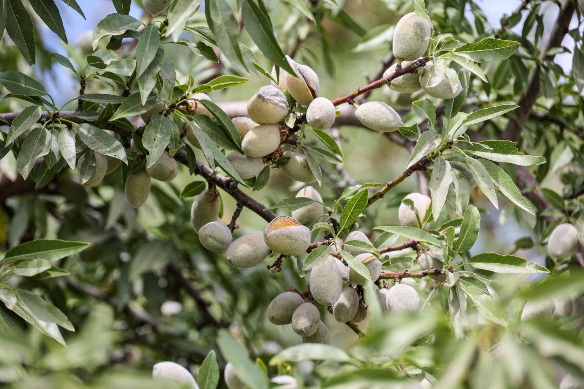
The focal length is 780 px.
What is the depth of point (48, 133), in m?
0.558
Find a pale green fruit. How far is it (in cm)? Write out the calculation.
Pixel: (378, 116)
Edge pixels: (356, 109), (402, 124)
Apparent size = √((402 − 356)² + (124 − 109)²) = 48 px
Actual size ≈ 3.6 cm
Depth = focal length × actual size ÷ apparent size = 780 × 3.6 ÷ 48 = 58.5 cm
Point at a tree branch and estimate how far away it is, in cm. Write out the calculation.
Pixel: (382, 81)
Edge pixels: (333, 104), (429, 59)
Apparent size = √((429 − 333)² + (104 − 59)²) = 106 px
Actual size ≈ 7.9 cm
Depth = focal length × actual size ÷ apparent size = 780 × 7.9 ÷ 106 = 58.1 cm
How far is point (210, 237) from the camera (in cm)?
58.3
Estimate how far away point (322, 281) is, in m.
0.545
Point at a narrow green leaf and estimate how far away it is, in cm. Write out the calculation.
Pixel: (44, 250)
Edge pixels: (4, 256), (88, 245)
Apparent size = √((88 − 4)² + (256 − 245)²) = 85 px
Actual size ≈ 6.2 cm
Depth = focal length × actual size ÷ apparent size = 780 × 6.2 ÷ 85 = 56.9 cm
